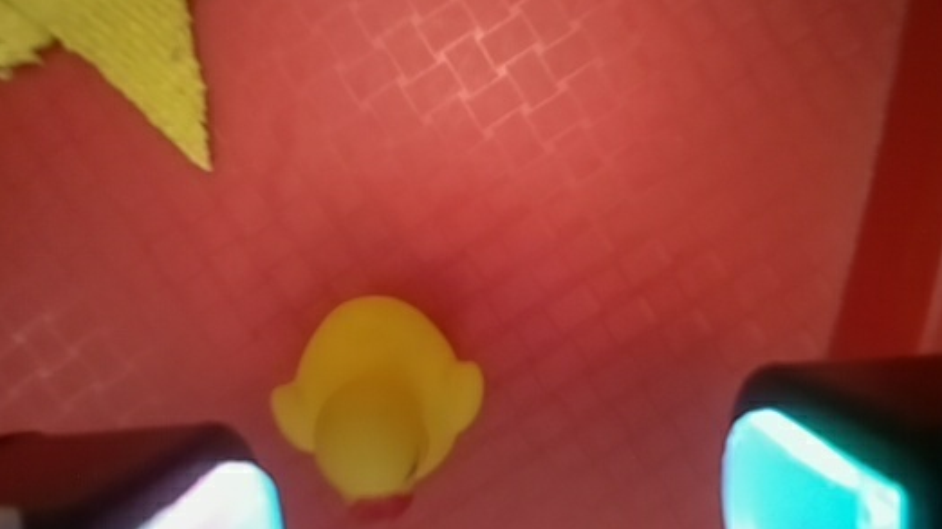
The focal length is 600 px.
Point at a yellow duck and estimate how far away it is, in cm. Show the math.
Position in the image: (381, 398)
Opposite edges: (312, 337), (440, 461)
Apparent size = √((440 - 312)² + (461 - 337)²) = 178 px
Physical size ≈ 3.0 cm
Depth = focal length × physical size / apparent size = 600 × 3.0 / 178 = 10.1 cm
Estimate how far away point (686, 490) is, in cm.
12.2
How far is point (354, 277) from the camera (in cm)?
11.2
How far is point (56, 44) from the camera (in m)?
0.10
